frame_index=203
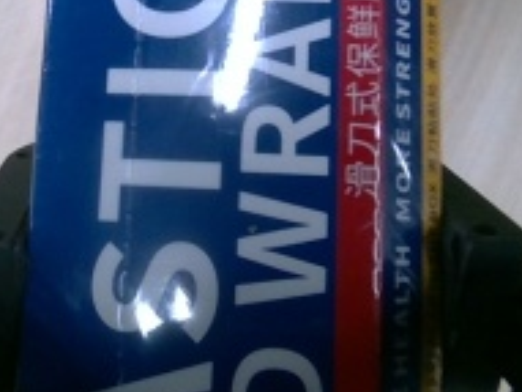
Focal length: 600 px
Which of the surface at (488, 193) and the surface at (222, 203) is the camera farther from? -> surface at (488, 193)
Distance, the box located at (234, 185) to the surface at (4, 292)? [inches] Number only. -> 1.2
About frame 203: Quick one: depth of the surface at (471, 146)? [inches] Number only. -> 8.7
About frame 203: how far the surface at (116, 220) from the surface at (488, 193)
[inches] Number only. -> 7.4
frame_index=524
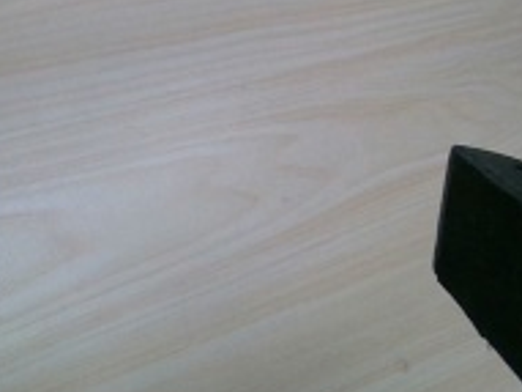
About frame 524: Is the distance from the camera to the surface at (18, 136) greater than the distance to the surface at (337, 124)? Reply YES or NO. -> NO
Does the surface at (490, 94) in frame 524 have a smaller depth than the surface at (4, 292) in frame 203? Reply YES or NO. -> NO
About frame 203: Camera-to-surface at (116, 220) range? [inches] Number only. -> 2.4
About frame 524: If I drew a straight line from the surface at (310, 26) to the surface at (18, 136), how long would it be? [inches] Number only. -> 6.1
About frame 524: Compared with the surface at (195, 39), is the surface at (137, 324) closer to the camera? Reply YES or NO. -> YES
